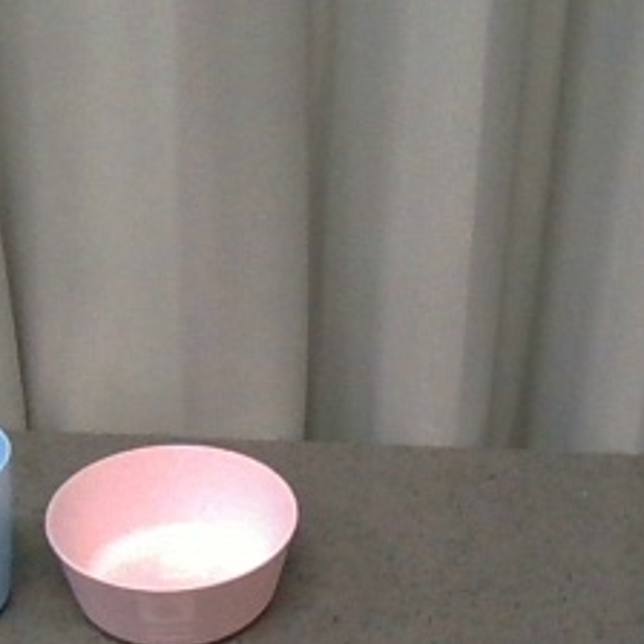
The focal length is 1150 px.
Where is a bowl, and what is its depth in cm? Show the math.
Location: (171, 536)
Opposite edges: (53, 547), (286, 547)
Size in the image = 286 − 53 = 233 px
True size ≈ 11.3 cm
Distance from the camera = focal length × true size / size in the image = 1150 × 11.3 / 233 = 55.8 cm
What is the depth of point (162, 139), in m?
0.602
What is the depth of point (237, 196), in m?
0.625
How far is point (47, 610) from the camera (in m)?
0.562
